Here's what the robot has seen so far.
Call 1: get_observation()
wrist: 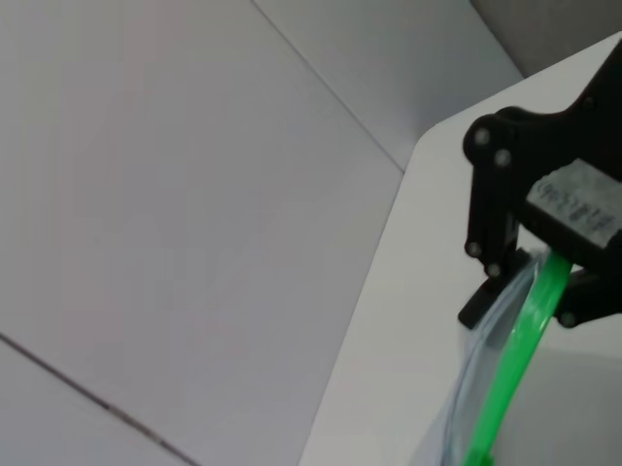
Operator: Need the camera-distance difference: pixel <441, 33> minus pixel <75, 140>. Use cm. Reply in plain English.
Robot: The camera's distance to pixel <441, 33> is greater than its distance to pixel <75, 140> by 42.2 centimetres.
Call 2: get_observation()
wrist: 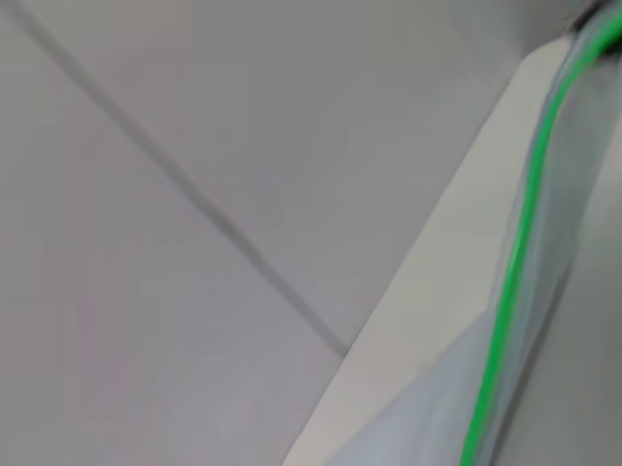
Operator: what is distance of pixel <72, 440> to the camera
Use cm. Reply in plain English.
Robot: Pixel <72, 440> sits 34.0 centimetres from the camera.
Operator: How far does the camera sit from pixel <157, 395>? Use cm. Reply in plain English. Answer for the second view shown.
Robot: Pixel <157, 395> has a depth from the camera of 38.0 centimetres.
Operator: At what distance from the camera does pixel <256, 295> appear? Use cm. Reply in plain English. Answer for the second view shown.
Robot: The scene depth at pixel <256, 295> is 44.5 centimetres.
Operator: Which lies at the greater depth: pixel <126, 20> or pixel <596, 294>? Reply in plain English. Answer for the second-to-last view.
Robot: Between pixel <596, 294> and pixel <126, 20>, the one that lies farther from the camera is pixel <126, 20>.
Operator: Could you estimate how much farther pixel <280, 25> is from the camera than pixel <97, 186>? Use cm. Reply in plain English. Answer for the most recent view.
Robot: Depth-wise, pixel <280, 25> exceeds pixel <97, 186> by 12.3 centimetres.
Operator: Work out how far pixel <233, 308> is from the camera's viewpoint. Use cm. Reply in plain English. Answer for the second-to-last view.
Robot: The camera's distance to pixel <233, 308> comes out to 49.8 centimetres.
